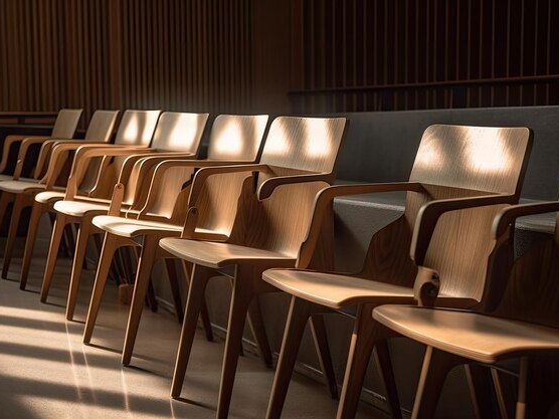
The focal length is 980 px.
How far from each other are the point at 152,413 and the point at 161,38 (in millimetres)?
6490

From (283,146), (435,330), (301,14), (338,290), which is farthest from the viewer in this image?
(301,14)

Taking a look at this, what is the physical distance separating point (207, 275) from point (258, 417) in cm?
51

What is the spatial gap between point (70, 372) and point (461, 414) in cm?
151

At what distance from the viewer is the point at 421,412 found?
2.11 meters

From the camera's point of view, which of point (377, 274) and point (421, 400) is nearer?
point (421, 400)

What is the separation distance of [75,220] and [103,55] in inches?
171

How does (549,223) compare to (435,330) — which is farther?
(549,223)

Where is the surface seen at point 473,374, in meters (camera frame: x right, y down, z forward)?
(0.49, 0.42, 2.47)

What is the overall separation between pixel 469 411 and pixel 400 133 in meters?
1.83

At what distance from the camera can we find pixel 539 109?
139 inches

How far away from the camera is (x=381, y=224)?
10.3 feet

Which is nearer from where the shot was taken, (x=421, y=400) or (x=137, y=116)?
(x=421, y=400)

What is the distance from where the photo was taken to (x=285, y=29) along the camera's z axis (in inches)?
352

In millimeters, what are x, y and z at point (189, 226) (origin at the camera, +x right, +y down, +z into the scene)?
(-325, 62, 3530)

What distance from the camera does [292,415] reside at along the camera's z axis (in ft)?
10.0

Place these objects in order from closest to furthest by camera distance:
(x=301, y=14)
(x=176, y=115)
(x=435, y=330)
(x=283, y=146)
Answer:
(x=435, y=330) < (x=283, y=146) < (x=176, y=115) < (x=301, y=14)

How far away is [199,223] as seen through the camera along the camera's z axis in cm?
397

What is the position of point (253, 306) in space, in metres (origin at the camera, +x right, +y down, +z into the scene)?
(-0.10, 0.37, 3.71)

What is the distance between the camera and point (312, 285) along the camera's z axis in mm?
2563

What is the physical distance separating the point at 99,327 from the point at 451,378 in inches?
81.7

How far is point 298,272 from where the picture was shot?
110 inches

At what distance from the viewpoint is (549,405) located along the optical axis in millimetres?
1974
